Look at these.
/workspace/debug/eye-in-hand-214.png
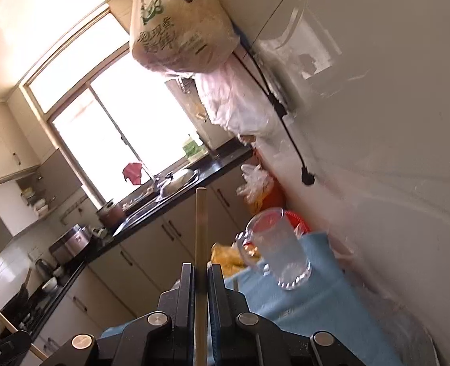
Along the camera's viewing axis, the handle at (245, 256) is 0.490 m out.
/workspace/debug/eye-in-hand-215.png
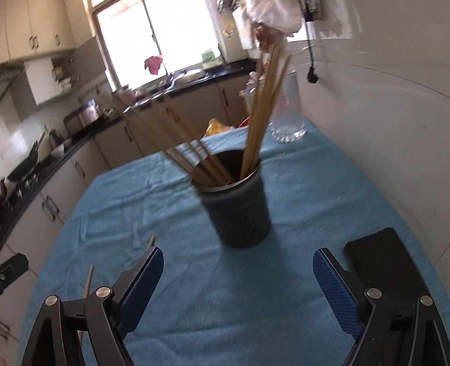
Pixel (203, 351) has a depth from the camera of 0.157 m.
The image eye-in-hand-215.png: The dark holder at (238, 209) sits 0.213 m from the camera.
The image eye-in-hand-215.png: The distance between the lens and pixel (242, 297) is 0.199 m.
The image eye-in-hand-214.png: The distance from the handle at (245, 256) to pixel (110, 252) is 1.370 m.
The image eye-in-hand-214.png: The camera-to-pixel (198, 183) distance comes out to 1.478 m.
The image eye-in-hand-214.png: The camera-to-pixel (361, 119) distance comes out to 0.297 m.
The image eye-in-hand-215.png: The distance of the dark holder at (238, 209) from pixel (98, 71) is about 2.236 m.
